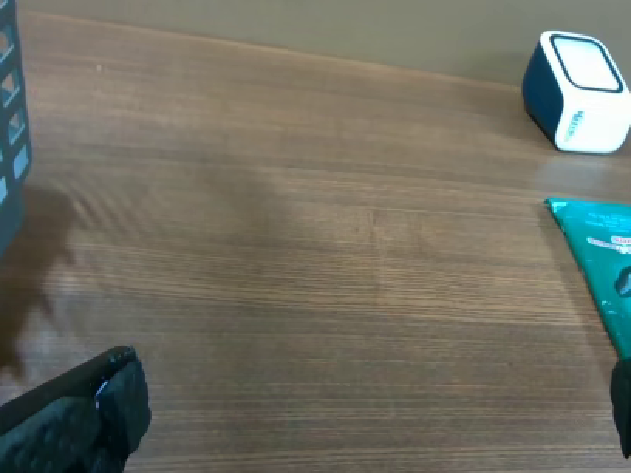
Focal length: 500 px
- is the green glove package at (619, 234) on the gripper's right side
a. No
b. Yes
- b. Yes
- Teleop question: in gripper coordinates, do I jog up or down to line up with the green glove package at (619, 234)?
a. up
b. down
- b. down
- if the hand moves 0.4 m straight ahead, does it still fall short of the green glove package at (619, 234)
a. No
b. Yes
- a. No
